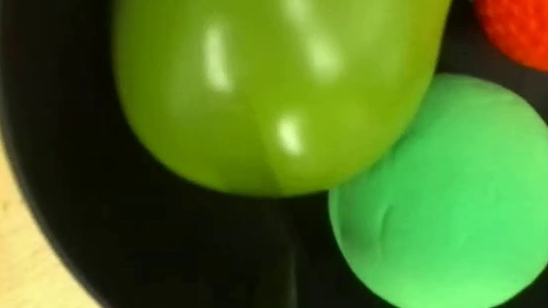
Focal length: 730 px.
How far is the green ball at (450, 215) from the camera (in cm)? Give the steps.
Actual size ≈ 5.6 cm
Opposite edges: (377, 296), (540, 118)
Apparent size = √((540 − 377)² + (296 − 118)²) = 241 px
Distance = focal length × actual size ÷ apparent size = 730 × 5.6 ÷ 241 = 17.0 cm
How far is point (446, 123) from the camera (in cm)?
16.0
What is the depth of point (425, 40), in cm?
13.8
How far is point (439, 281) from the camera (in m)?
0.17
